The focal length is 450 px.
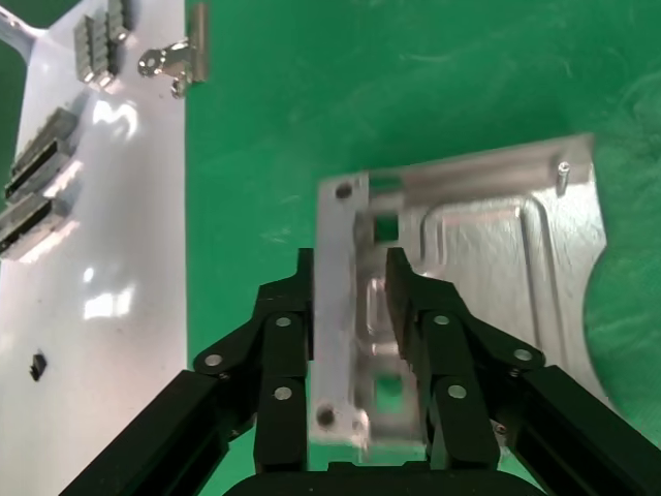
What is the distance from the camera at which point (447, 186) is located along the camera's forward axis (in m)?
0.21

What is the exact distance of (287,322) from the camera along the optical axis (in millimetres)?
119

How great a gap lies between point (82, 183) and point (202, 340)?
1.383 feet

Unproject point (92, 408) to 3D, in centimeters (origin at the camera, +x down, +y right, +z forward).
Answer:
(17.2, -25.4, 46.9)

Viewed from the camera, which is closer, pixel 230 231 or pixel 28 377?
pixel 230 231

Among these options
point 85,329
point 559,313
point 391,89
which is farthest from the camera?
point 85,329

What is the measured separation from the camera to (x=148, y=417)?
0.09 m

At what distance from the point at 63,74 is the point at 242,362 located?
29.33 inches

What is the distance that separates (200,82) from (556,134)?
239 millimetres

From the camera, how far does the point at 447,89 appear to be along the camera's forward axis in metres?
0.23

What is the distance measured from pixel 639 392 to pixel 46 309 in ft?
2.00

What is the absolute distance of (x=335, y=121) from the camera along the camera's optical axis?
0.26 meters

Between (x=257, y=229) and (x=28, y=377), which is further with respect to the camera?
(x=28, y=377)

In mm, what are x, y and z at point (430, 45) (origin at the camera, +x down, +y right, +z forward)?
(-108, 53, 242)

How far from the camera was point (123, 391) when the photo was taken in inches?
17.77

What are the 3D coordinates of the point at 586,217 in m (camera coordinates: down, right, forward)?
(-0.012, 0.103, 0.183)

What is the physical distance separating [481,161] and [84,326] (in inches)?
19.03

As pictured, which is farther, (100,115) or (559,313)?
(100,115)

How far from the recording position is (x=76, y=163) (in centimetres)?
59.4

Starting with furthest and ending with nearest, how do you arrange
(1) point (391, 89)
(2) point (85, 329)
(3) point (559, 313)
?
(2) point (85, 329)
(1) point (391, 89)
(3) point (559, 313)

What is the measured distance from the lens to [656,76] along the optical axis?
0.19 metres

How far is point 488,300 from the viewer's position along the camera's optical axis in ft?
0.62

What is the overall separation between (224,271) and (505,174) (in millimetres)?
164
